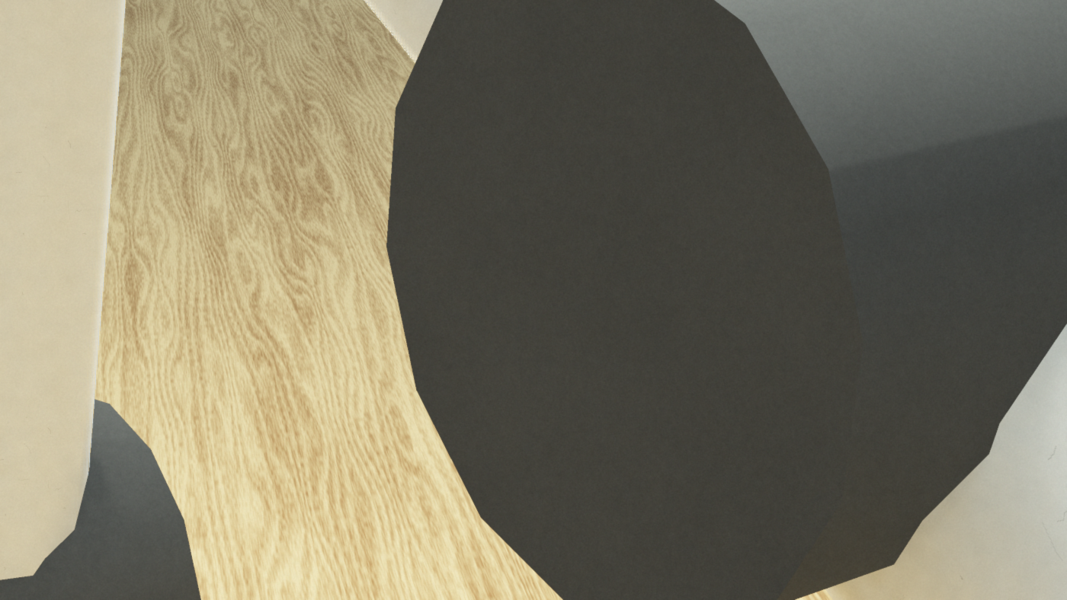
Depth-wise, pixel <408, 379> exceeds pixel <751, 560> by 1.131 m.
The z-distance from the camera to pixel <427, 436> is 1.377 m.
In this image, the depth of pixel <908, 221> is roughly 0.336 m.
From the viewpoint of this photo, pixel <158, 595> is 0.711 m away.
